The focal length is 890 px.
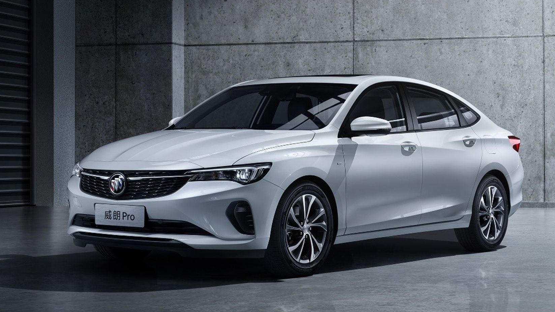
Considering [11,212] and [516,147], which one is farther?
[11,212]

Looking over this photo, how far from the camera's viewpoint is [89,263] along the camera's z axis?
7.68 m

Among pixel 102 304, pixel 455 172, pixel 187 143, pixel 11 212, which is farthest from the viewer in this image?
pixel 11 212

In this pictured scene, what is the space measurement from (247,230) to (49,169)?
9.10 m

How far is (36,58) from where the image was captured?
584 inches

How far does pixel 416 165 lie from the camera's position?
7790 millimetres

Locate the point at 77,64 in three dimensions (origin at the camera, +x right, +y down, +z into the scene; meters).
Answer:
(-3.44, -1.58, 15.37)

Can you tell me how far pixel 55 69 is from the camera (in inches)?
590

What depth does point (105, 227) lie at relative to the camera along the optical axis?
663 cm

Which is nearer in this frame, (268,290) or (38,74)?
(268,290)

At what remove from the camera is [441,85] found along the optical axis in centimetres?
1439

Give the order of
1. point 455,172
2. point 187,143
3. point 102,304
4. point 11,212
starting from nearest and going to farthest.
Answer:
1. point 102,304
2. point 187,143
3. point 455,172
4. point 11,212

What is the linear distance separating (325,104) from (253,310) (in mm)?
2486

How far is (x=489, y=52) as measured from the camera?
14.2 meters

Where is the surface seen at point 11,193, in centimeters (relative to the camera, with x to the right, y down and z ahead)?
(-430, 60, 1448)

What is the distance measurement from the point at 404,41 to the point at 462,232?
6.43 meters

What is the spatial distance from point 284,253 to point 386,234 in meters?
1.30

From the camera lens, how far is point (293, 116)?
24.3 feet

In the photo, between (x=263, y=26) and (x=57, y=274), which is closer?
(x=57, y=274)

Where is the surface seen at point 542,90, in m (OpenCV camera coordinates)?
(4.18, -1.03, 14.04)

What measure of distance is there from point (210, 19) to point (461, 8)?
422cm

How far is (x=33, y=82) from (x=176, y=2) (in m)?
2.73

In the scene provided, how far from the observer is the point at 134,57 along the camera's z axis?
49.8 feet
